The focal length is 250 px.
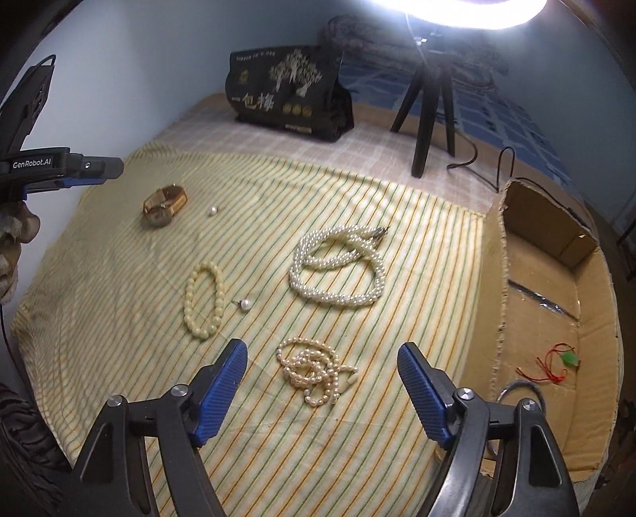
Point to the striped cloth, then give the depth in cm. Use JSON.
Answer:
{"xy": [119, 318], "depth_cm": 18.5}

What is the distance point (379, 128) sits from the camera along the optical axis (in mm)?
349

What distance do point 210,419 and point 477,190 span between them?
14.10 inches

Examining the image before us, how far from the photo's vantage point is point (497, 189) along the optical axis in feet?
0.881

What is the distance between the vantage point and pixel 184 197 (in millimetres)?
255

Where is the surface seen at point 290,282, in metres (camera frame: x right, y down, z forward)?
(-0.024, 0.005, 0.196)

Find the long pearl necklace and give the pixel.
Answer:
(338, 267)

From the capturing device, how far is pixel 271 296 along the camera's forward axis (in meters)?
0.193

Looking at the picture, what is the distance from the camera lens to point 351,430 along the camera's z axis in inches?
5.53

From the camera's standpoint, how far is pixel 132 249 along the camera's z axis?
8.98 inches

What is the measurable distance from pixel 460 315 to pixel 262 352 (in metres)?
0.161

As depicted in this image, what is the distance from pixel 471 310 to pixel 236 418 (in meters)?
0.205

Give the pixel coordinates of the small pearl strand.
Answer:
(314, 372)

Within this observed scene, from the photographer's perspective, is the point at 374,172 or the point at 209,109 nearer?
the point at 374,172

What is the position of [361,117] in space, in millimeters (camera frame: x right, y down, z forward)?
(76, -290, 373)

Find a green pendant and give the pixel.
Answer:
(569,358)

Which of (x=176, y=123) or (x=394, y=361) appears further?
(x=176, y=123)

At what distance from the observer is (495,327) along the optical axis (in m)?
0.116

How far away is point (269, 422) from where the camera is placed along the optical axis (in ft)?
0.475

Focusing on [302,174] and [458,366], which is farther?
[302,174]

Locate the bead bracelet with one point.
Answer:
(203, 300)

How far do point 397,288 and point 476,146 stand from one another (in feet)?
1.204
